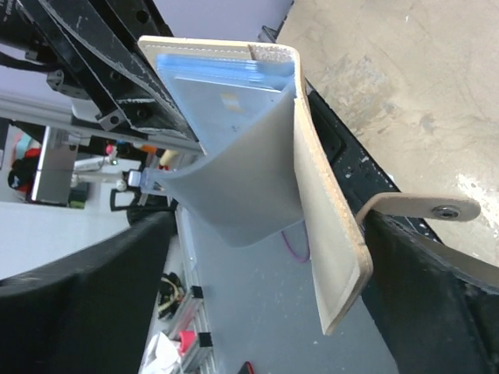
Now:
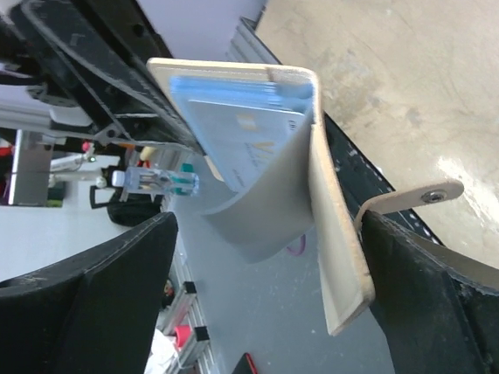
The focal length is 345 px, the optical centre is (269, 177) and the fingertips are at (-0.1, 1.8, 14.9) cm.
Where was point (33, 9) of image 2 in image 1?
out of view
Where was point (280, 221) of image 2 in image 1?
[267, 200]
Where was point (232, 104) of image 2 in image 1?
[214, 81]
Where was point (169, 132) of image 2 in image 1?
[166, 118]
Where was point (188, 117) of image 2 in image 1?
[176, 97]
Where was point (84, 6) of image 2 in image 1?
out of view
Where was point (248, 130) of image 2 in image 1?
[233, 111]
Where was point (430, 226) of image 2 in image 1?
[440, 236]
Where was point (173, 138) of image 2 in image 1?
[170, 125]
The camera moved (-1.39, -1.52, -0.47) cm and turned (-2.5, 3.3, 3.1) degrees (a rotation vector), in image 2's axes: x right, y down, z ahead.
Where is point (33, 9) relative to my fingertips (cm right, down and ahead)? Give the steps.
Match in image 1: out of view, so can't triangulate
Estimated depth ≈ 17.7 cm
Right of the camera ≈ -12.3 cm
Down from the camera ≈ -8.8 cm
Offset = (right, down, depth) - fingertips = (-12.3, -8.8, 17.7) - (-0.1, 1.8, 14.9) = (-12.2, -10.6, 2.8) cm
Between the fingers? no
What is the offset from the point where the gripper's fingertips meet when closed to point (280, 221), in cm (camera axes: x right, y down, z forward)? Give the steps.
Match in image 1: (267, 200)
Lens distortion: small
Without the rotation = (267, 200) rotated by (2.5, -3.3, -3.1) degrees = (248, 186)
Shift in y = 186 - 221 = -35 px
Pixels from centre = 186 - 177 = 9 px
Depth = (focal length × move down - pixels from centre × move ahead) / shift = (345 × (-1.52) - 9 × (-0.47)) / (-35) = (-524.4 - (-4.23)) / (-35) = -520.17 / (-35) = 14.9 cm
Right of the camera = (x - centre x) × depth / focal length = (280 - 269) × 14.9 / 345 = 0.5 cm
Down from the camera = (y - centre y) × depth / focal length = (221 - 177) × 14.9 / 345 = 1.9 cm
Offset = (right, down, depth) - fingertips = (0.5, 1.9, 14.9) - (-0.1, 1.8, 14.9) = (0.6, 0.1, 0.0) cm
Between the fingers? yes
